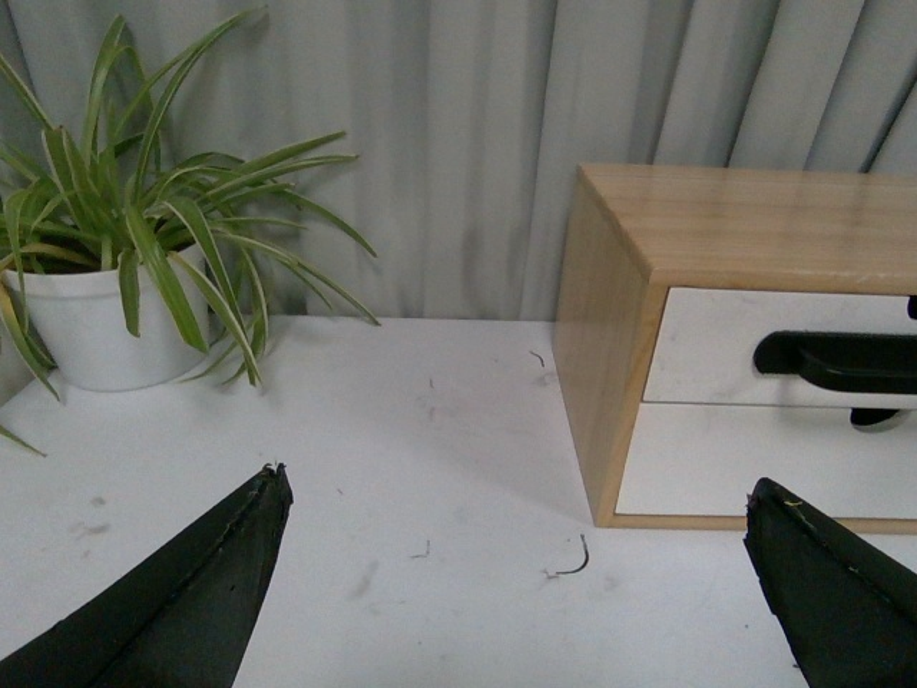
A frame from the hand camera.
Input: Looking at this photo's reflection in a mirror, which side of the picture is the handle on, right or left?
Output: left
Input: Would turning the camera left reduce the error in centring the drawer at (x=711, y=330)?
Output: no
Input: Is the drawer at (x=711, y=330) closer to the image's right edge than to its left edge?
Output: yes
